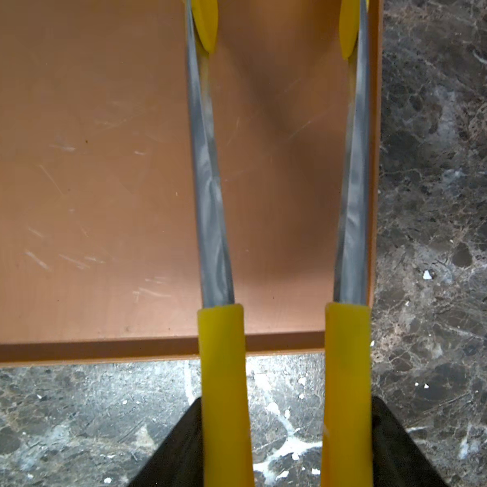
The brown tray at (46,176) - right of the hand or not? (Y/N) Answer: N
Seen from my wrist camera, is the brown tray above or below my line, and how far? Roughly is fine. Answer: 52 millimetres up
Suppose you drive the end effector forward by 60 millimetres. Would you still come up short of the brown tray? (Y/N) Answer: Y
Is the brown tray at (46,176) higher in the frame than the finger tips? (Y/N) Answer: Y
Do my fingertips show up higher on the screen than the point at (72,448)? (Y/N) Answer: Y
